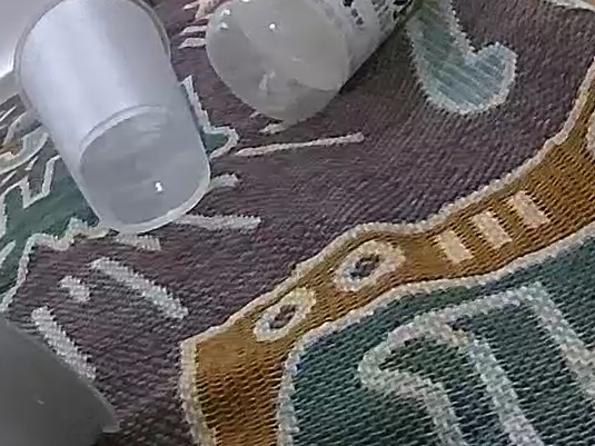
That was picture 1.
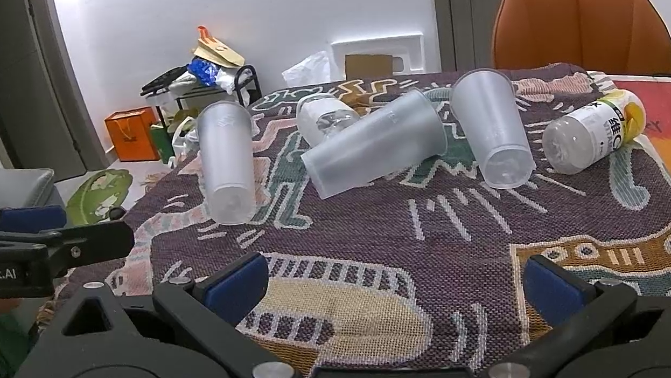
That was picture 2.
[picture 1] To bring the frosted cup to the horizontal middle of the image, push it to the right.
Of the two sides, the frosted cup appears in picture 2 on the right.
